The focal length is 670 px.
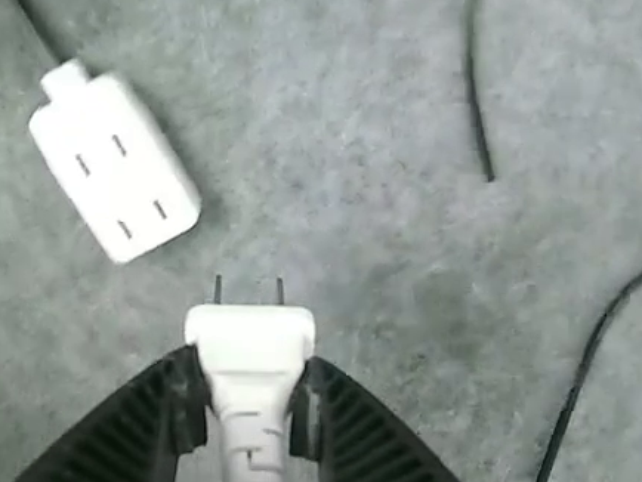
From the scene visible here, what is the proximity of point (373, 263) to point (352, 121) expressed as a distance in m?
0.050

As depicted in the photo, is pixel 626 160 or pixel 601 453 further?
pixel 601 453

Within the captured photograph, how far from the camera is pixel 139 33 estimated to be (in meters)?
0.199

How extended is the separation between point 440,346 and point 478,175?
0.065 m

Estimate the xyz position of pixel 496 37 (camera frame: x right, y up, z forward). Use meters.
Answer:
(0.057, 0.066, 0.225)

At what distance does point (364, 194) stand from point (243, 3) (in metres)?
0.072

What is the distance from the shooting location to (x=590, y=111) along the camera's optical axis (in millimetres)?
240

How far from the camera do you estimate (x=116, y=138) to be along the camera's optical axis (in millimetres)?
185

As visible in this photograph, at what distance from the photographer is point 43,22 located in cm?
19.3

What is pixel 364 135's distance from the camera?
0.730ft

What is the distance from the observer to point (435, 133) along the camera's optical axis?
22.8 centimetres

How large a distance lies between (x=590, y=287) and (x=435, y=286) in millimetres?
63

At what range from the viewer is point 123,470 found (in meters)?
0.091

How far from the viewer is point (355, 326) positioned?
24.0 cm

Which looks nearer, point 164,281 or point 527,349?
point 164,281

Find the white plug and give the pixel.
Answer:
[249, 343]

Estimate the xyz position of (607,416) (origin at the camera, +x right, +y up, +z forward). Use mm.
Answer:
(117, -72, 276)

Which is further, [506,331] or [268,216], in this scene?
[506,331]
